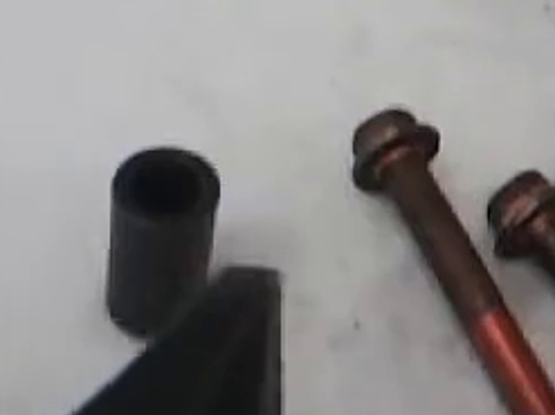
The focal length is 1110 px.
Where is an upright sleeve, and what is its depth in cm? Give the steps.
Pixel: (160, 232)
Edges: (110, 240), (211, 246)
Span in pixels = √((211 − 110)² + (246 − 240)²) = 101 px
Physical span ≈ 1.6 cm
Distance = focal length × physical span / span in pixels = 1110 × 1.6 / 101 = 17.6 cm
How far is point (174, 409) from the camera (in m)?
0.09
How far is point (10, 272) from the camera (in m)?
0.20
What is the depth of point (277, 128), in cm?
23.5
